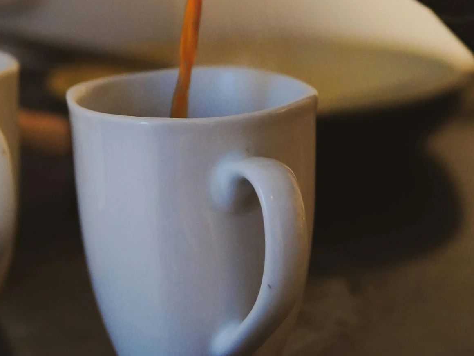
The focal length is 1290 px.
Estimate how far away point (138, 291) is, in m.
0.427
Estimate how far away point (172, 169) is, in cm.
41.4
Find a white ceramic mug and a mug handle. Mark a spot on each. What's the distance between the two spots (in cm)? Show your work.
White ceramic mug: pixel (197, 219), depth: about 41.7 cm
Mug handle: pixel (276, 249), depth: about 40.0 cm
Offset in the image plane: about 2.6 cm
Depth offset = 41.7 - 40.0 = 1.7 cm
Distance = sqrt(offset in the image plane^2 + depth offset^2) = sqrt(2.6^2 + 1.7^2) = 3.1 cm
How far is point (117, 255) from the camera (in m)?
0.429
